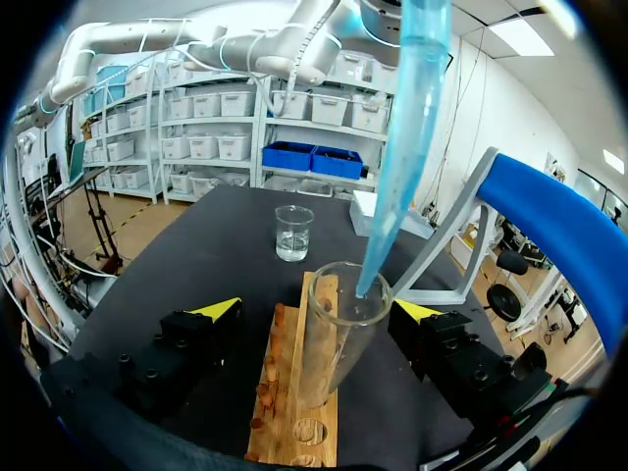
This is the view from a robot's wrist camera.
<question>Say whether the spot at <456, 268> sits closer to the lens than the spot at <194, 176> does.
A. No
B. Yes</question>
<answer>B</answer>
<question>What's the distance to the spot at <328, 86> from the camera position?
A. 2.87 m
B. 1.66 m</question>
<answer>B</answer>
<question>Calculate the distance from the spot at <456, 268> to the spot at <370, 139>.
A. 1.96 m
B. 1.01 m</question>
<answer>A</answer>
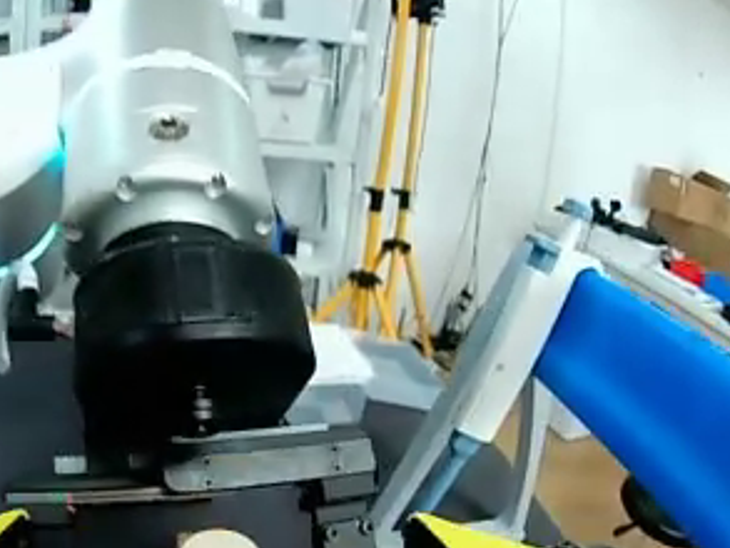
<question>Say whether the spot at <41, 427> sits closer to the lens than the spot at <48, 163> does.
A. No
B. Yes</question>
<answer>A</answer>
<question>What's the distance to the spot at <507, 18> from the camera position?
A. 1.16 m
B. 1.67 m
C. 2.42 m
D. 0.80 m</question>
<answer>C</answer>
<question>Calculate the distance from the spot at <507, 18> to the spot at <38, 247>.
A. 1.84 m
B. 2.69 m
C. 0.86 m
D. 1.26 m</question>
<answer>B</answer>
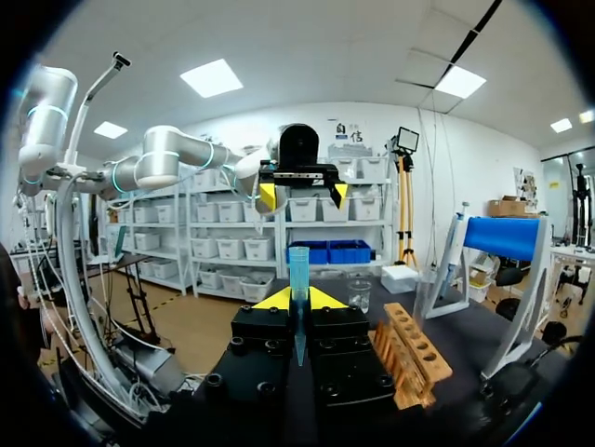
<question>Say whether the spot at <135, 263> sits closer to the lens than the spot at <160, 194> does.
A. Yes
B. No</question>
<answer>A</answer>
<question>What's the distance to the spot at <188, 326> from the camera position?
A. 2.09 m
B. 3.05 m
C. 1.43 m</question>
<answer>C</answer>
<question>Calculate the distance from the spot at <188, 326> to the spot at <152, 171>.
A. 3.11 m
B. 0.92 m
C. 5.72 m
D. 1.69 m</question>
<answer>D</answer>
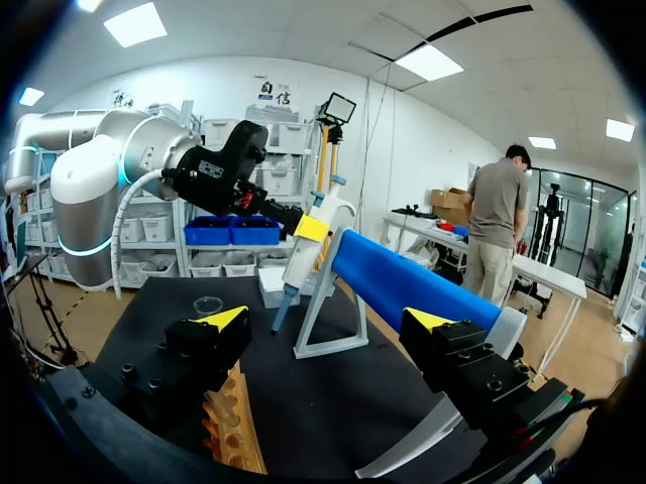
<question>Say whether the spot at <357, 246> sits closer to the lens than the spot at <328, 134> does.
A. Yes
B. No</question>
<answer>A</answer>
<question>What's the distance to the spot at <429, 139> from the camera position?
A. 6.17 m
B. 13.28 m
C. 28.60 m
D. 2.86 m</question>
<answer>D</answer>
<question>Calculate the distance from the spot at <457, 201> to the spot at <357, 246>.
A. 1.97 m
B. 5.52 m
C. 3.30 m</question>
<answer>C</answer>
